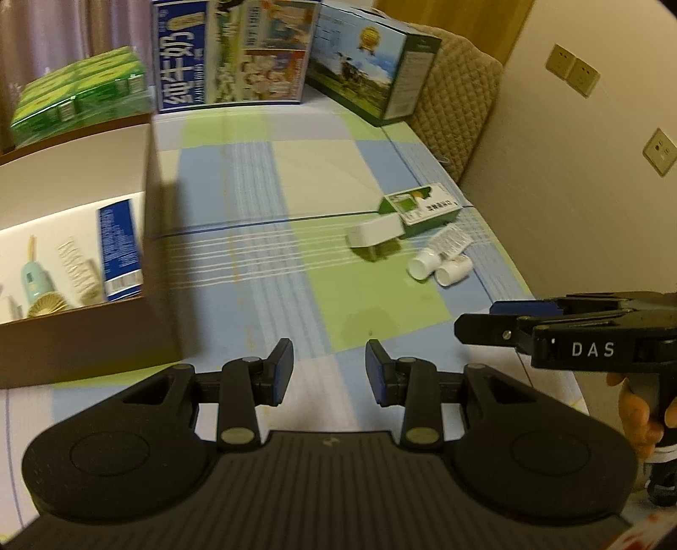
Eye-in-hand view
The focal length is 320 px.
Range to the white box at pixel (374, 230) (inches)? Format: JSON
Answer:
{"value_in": 13.5}
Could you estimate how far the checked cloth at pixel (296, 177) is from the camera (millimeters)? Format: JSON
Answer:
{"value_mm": 432}
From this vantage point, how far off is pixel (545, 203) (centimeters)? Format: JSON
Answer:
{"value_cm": 76.8}
